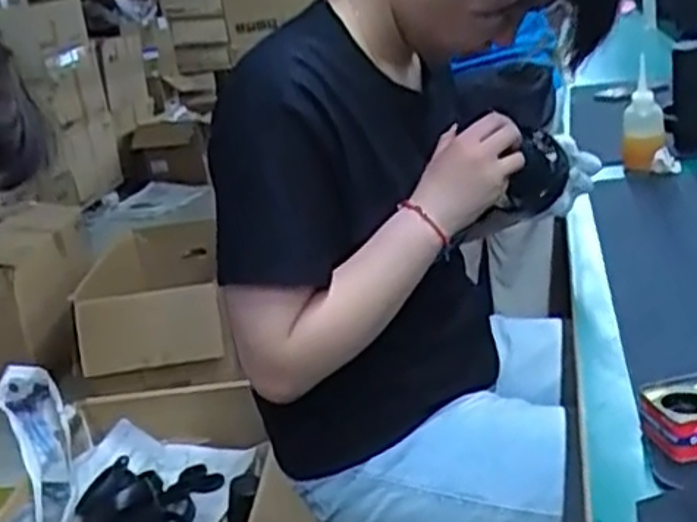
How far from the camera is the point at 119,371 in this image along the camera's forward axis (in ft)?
7.582

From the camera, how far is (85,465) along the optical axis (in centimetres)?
160.7

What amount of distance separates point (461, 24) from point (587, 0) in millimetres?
117

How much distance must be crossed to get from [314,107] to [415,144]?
0.618ft

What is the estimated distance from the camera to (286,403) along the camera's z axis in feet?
2.834

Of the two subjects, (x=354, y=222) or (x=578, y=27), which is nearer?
(x=578, y=27)

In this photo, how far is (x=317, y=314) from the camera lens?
0.811m

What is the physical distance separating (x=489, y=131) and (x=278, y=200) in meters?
0.289

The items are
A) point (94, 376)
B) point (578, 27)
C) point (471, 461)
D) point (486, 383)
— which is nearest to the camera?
point (578, 27)

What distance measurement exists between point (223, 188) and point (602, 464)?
1.794 feet

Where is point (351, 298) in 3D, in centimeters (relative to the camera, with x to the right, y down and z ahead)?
(0.3, 3.5, 82.6)

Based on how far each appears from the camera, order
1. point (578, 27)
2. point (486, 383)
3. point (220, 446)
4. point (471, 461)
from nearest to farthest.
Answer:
point (578, 27)
point (471, 461)
point (486, 383)
point (220, 446)

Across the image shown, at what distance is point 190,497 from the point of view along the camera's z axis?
5.013ft

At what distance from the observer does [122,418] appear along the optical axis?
5.309ft

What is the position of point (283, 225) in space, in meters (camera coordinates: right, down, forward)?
(-0.078, -0.043, 1.060)

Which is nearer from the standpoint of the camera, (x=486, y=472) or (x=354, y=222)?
(x=486, y=472)

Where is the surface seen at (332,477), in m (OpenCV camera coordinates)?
(-0.017, 0.234, 0.950)

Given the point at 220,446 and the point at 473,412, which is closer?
the point at 473,412

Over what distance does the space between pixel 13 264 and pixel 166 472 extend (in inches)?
44.17

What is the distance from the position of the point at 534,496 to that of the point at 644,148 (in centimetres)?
63.6

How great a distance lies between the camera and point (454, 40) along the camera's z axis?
826 mm

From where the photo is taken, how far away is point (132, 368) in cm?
231.6

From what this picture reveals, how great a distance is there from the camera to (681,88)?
4.388 ft
